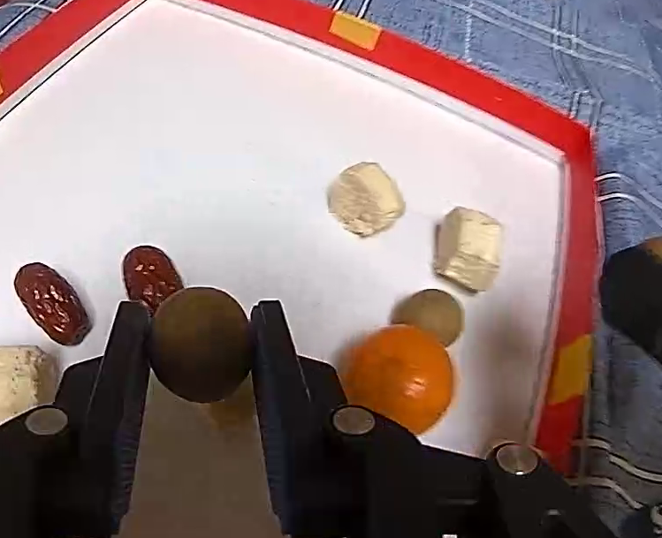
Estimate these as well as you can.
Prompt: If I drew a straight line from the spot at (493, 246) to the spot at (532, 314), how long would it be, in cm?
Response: 4.0 centimetres

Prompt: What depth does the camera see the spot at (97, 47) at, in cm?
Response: 24.0 centimetres

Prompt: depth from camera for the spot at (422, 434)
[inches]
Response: 6.3 inches

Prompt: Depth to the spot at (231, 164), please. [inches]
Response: 8.6 inches

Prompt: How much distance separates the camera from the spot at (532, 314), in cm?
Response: 21.2 centimetres

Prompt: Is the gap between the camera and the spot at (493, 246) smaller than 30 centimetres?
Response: yes

